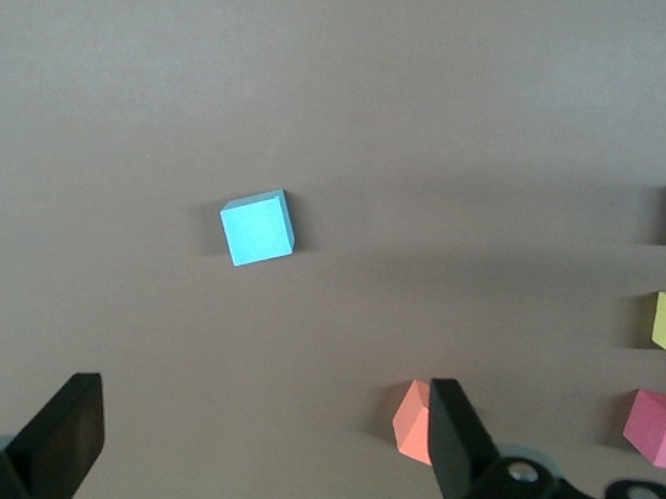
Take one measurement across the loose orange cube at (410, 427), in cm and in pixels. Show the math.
True size ≈ 8.1 cm
Endpoints: (410, 384), (411, 458)
Apparent size = √((411 − 410)² + (458 − 384)²) = 74 px
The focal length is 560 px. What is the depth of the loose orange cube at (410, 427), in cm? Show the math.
Depth = focal length × true size / apparent size = 560 × 8.1 / 74 = 61.3 cm
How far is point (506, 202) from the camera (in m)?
0.603
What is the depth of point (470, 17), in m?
0.573
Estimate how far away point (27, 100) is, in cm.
60.5
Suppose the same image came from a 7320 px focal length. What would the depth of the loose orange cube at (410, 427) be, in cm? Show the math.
Depth = focal length × true size / apparent size = 7320 × 8.1 / 74 = 801.2 cm
